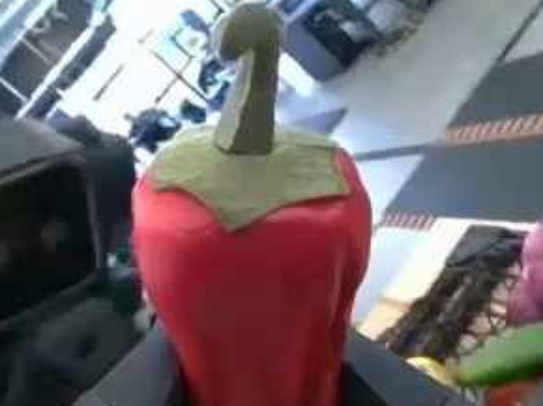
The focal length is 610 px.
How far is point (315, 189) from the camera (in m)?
0.077
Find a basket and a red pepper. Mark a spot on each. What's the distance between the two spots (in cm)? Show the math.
Basket: at (454, 317), depth ≈ 66.3 cm
Red pepper: at (253, 212), depth ≈ 7.5 cm
Gap across the image ≈ 28.6 cm
Depth gap = 66.3 - 7.5 = 58.8 cm
Distance = √(gap across the image² + depth gap²) = √(28.6² + 58.8²) = 65.4 cm
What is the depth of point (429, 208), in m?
2.639
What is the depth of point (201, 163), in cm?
8.0
